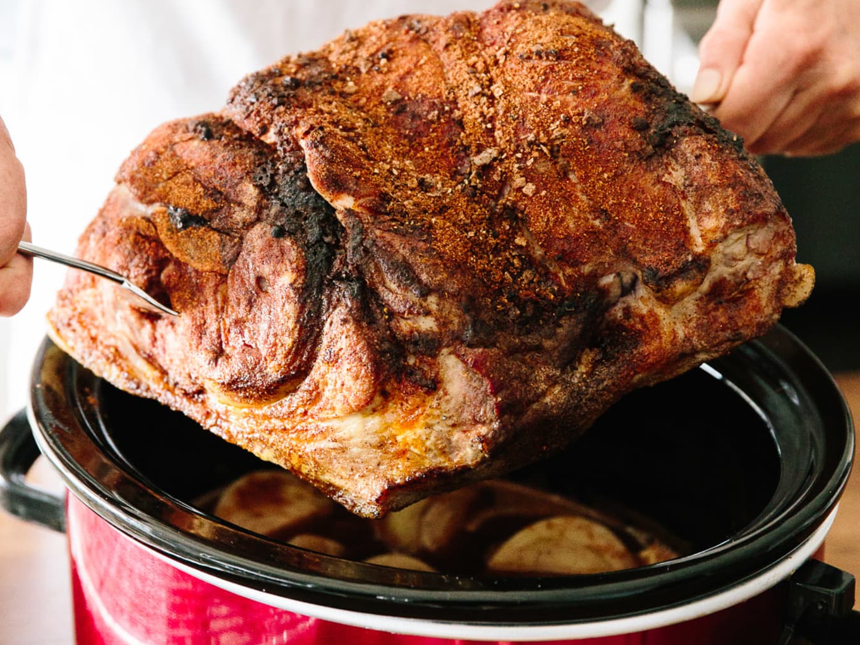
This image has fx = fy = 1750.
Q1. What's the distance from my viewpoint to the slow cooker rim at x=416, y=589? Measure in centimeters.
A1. Around 58.9 centimeters.

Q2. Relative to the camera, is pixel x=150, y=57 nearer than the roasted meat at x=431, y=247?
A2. No.

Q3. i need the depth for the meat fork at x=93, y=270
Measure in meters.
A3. Approximately 0.657 meters.

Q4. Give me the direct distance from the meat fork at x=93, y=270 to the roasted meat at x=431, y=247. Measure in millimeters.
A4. Estimated: 129 millimeters.

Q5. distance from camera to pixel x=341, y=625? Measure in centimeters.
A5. Maybe 60.4 centimeters.

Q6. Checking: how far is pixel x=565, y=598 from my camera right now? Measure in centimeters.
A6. That's 58.4 centimeters.

